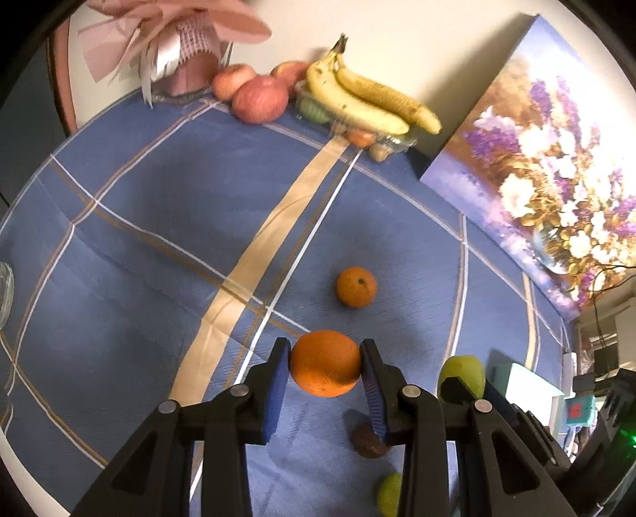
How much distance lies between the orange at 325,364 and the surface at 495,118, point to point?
37.7 centimeters
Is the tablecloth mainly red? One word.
No
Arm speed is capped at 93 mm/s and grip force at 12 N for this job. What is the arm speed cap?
93 mm/s
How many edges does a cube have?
12 edges
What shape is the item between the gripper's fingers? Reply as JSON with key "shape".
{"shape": "round"}
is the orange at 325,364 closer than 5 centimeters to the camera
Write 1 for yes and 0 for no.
0
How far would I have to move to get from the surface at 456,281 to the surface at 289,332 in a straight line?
22.0 centimeters
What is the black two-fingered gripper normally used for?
It is used to grasp and move objects.
